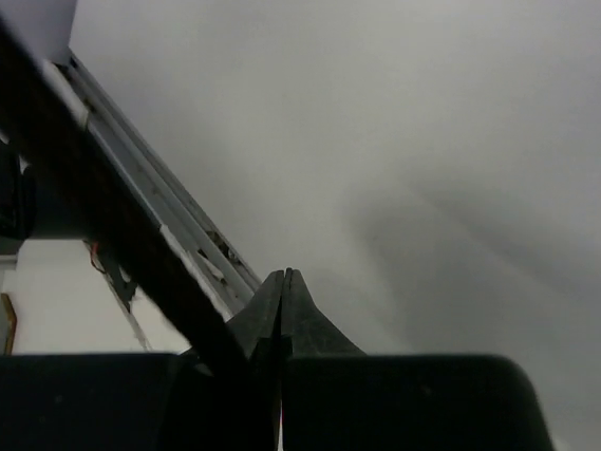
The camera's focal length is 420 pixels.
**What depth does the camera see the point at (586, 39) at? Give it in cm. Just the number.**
12.4

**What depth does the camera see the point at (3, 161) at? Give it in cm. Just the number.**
30.3

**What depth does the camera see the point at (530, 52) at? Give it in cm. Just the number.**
13.5

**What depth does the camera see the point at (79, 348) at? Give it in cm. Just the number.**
44.6

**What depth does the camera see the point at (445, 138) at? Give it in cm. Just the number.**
15.6

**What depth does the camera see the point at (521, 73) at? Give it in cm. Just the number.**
13.7

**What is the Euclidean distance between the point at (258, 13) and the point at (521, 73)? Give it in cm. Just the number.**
15.7

